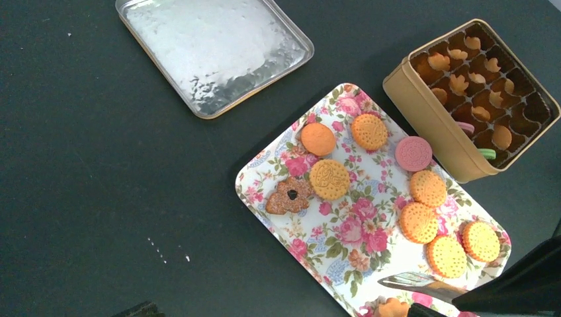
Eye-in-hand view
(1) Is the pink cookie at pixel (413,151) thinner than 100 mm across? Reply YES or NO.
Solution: YES.
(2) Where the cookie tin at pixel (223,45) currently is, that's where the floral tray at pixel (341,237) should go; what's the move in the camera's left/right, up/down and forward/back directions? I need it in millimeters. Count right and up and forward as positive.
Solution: -139, 228, 44
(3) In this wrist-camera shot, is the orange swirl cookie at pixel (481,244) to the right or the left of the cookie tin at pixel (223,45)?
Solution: right
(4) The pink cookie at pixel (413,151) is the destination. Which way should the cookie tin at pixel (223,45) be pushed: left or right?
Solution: right
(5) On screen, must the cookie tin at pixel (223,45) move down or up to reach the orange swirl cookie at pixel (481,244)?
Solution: down
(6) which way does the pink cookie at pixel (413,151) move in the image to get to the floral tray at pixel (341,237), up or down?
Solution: down
